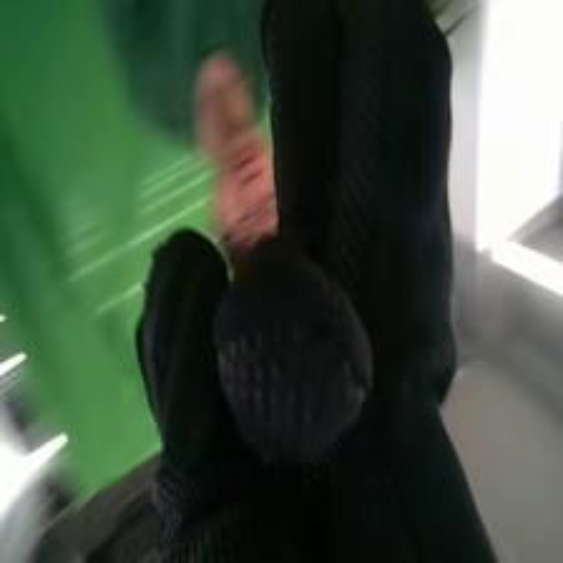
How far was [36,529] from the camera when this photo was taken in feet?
9.745

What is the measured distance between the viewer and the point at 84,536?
3239mm
